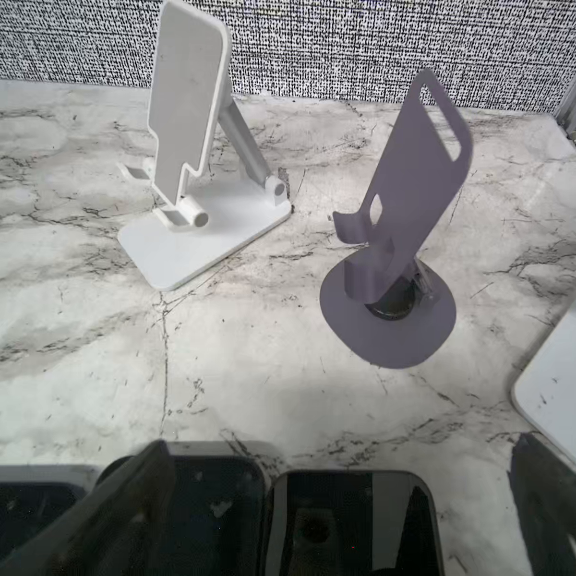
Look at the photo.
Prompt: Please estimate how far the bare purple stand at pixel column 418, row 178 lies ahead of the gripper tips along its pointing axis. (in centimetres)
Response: The bare purple stand at pixel column 418, row 178 is 6.7 centimetres ahead.

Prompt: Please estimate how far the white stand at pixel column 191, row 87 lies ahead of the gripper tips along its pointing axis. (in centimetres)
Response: The white stand at pixel column 191, row 87 is 12.5 centimetres ahead.

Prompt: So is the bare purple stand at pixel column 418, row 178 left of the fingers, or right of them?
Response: For the bare purple stand at pixel column 418, row 178, it's right.

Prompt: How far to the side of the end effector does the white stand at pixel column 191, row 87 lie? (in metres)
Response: From here, 0.067 metres to the left.

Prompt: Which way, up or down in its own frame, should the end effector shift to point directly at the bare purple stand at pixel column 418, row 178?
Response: For pointing at the bare purple stand at pixel column 418, row 178, the required vertical shift in the gripper's frame is up.

